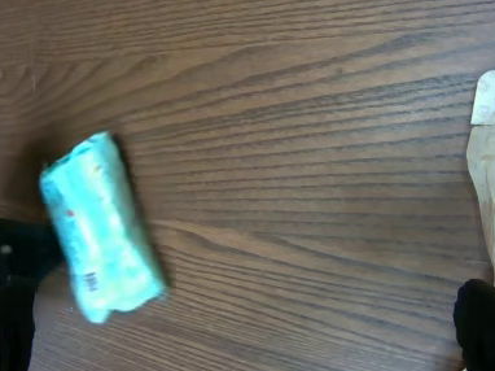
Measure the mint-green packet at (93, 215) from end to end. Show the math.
Actual size ~ 12.3 cm
Endpoints: (71, 152), (127, 310)
Size in the image = sqrt((127 - 71)**2 + (310 - 152)**2) = 168 px
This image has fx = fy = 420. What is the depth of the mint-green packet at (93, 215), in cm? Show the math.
Depth = focal length * actual size / size in the image = 420 * 12.3 / 168 = 30.8 cm
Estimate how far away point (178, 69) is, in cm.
30.1
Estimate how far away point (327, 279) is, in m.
0.25
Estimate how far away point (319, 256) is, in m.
0.25
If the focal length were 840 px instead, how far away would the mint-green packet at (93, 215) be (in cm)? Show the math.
Depth = focal length * actual size / size in the image = 840 * 12.3 / 168 = 61.5 cm
